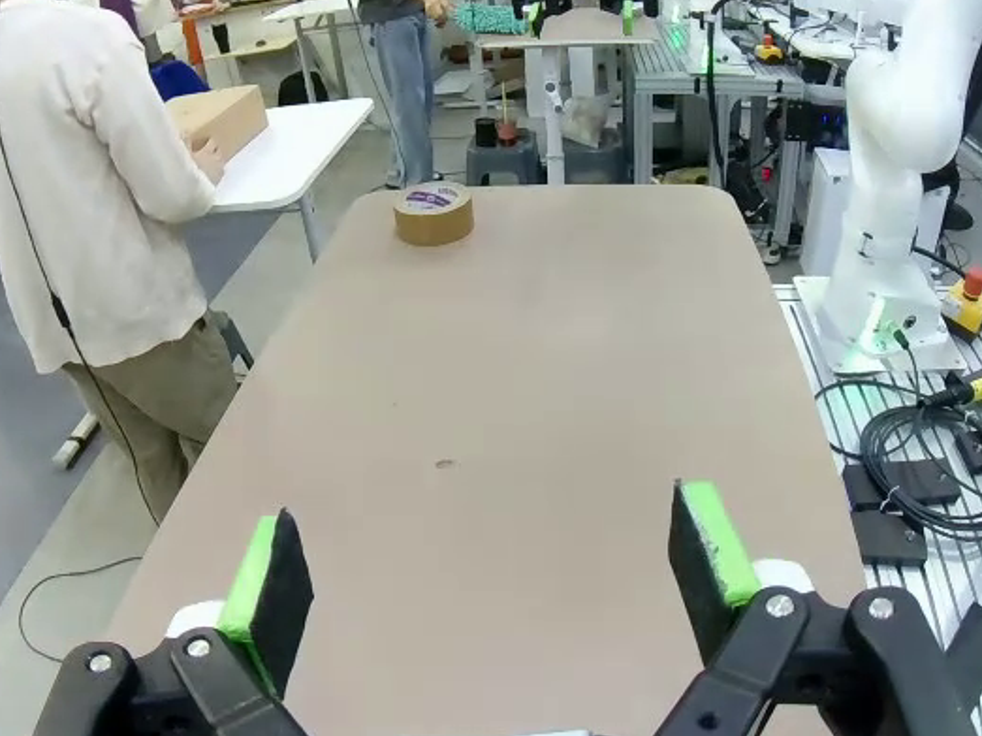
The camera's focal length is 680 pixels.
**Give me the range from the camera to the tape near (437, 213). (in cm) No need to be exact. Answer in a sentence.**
From the lens, the tape near (437, 213) is about 91 cm away.

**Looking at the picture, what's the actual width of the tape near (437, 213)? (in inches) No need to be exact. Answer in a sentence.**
The physical width of the tape near (437, 213) comes out to 4 in.

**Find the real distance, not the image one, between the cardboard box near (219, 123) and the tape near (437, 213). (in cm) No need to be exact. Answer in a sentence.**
The distance from the cardboard box near (219, 123) to the tape near (437, 213) is 68 cm.

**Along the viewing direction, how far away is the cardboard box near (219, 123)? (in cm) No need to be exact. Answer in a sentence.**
The cardboard box near (219, 123) lies at roughly 136 cm from the camera.

